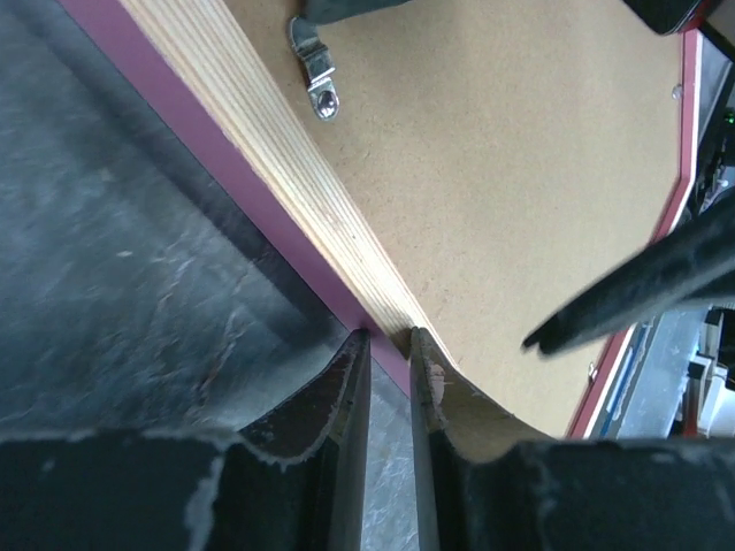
- How much more remote from the camera is the point at <350, 178> than the point at <62, 226>? Roughly is fine.
- 46 mm
- The point at <405, 46> is how far from the camera? Roughly is fine.
- 145 mm
- Okay, the point at <713, 196> versus the point at <453, 396>: which one's closer to the camera?
- the point at <453, 396>
- What is the true 3D distance from the point at <350, 178> to the point at <62, 226>? Roughly is fine.
- 71 mm
- The point at <614, 174> closer than the point at <105, 290>?
- no
